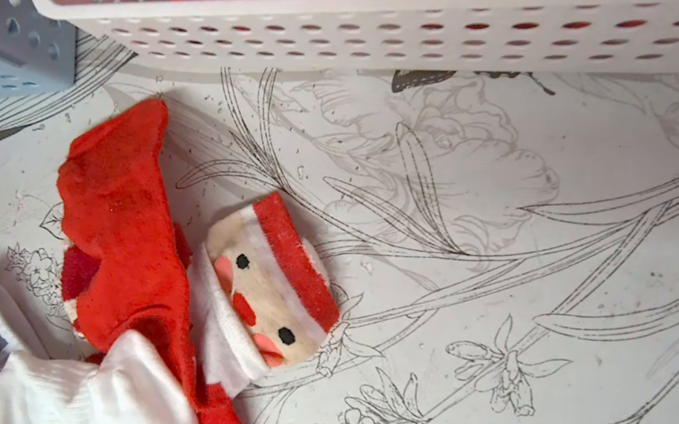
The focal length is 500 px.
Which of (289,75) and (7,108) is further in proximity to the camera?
(7,108)

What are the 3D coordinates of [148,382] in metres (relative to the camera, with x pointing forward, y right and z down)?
(0.219, -0.091, 0.075)

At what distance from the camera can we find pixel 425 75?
250 mm

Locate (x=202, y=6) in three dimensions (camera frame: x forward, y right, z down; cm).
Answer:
(18.0, -5.1, -7.0)

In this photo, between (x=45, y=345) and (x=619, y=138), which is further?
(x=45, y=345)

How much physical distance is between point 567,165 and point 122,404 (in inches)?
8.63

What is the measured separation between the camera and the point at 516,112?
24.3 centimetres

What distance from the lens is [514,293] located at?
0.773ft

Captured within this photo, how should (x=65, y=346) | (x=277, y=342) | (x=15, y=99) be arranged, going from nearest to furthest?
(x=277, y=342) < (x=65, y=346) < (x=15, y=99)

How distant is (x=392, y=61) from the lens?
23.7cm

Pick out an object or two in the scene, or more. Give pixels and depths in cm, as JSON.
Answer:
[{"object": "table", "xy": [619, 345], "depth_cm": 22.8}]

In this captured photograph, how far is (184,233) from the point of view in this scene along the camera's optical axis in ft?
0.860

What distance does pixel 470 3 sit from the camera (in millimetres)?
164

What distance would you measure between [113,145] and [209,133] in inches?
2.11

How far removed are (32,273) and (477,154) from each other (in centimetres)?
25.8

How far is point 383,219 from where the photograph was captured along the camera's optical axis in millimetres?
247

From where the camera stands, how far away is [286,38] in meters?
0.213

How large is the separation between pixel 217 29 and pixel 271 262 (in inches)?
3.85
